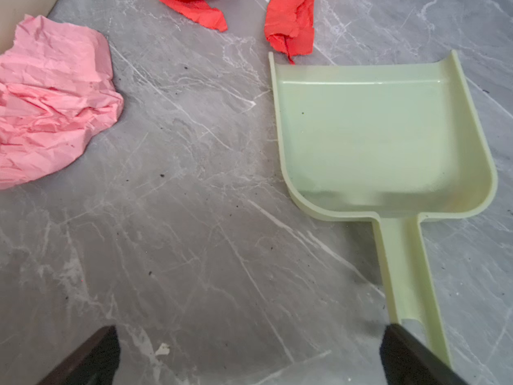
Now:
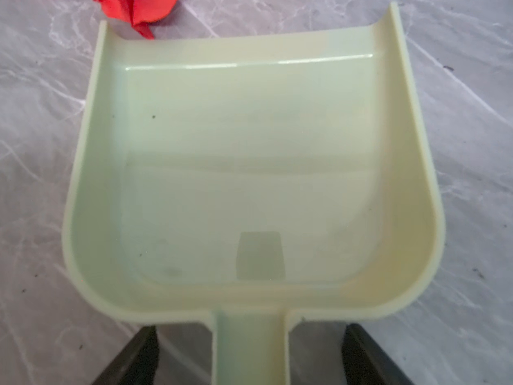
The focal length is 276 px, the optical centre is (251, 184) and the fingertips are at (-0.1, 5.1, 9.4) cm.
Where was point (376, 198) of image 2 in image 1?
[448, 165]
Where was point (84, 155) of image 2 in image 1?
[281, 130]
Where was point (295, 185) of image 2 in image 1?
[397, 155]
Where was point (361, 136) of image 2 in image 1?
[437, 129]
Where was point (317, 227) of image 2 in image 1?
[413, 180]
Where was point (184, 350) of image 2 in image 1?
[335, 251]
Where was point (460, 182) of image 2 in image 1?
[497, 159]
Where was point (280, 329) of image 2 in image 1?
[415, 221]
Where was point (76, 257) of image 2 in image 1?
[293, 184]
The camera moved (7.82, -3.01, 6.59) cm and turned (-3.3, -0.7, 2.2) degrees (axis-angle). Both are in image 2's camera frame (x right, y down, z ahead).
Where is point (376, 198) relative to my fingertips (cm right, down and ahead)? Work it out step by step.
Same point in image 1: (448, 165)
Lens distortion: small
Without the rotation = (448, 165) rotated by (3.3, 0.7, -2.2) degrees = (453, 141)
Disparity in x = 453 − 376 = 77 px
Pixels from centre = 453 − 251 = 202 px
Depth = (focal length × move right − pixels from centre × move ahead) / disparity = (276 × 7.82 − 202 × 6.59) / 77 = (2158.32 − 1331.18) / 77 = 827.14 / 77 = 10.7 cm
Right of the camera = (x − centre x) × depth / focal length = (376 − 251) × 10.7 / 276 = 4.8 cm
Down from the camera = (y − centre y) × depth / focal length = (198 − 184) × 10.7 / 276 = 0.5 cm
Offset = (right, down, depth) − fingertips = (4.8, 0.5, 10.7) − (-0.1, 5.1, 9.4) = (4.9, -4.6, 1.3) cm
Would the fingertips close on that exact spot? no
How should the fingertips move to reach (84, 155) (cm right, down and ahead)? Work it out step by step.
Same point in image 1: (281, 130)
Lens distortion: small
Without the rotation = (281, 130) rotated by (3.3, 0.7, -2.2) degrees = (282, 112)
Disparity in x = 282 − 84 = 198 px
Pixels from centre = 282 − 251 = 31 px
Depth = (focal length × move right − pixels from centre × move ahead) / disparity = (276 × 7.82 − 31 × 6.59) / 198 = (2158.32 − 204.29) / 198 = 1954.03 / 198 = 9.9 cm
Right of the camera = (x − centre x) × depth / focal length = (84 − 251) × 9.9 / 276 = -6.0 cm
Down from the camera = (y − centre y) × depth / focal length = (155 − 184) × 9.9 / 276 = -1.0 cm
Offset = (right, down, depth) − fingertips = (-6.0, -1.0, 9.9) − (-0.1, 5.1, 9.4) = (-5.9, -6.1, 0.5) cm
Would the fingertips close on that exact spot? no
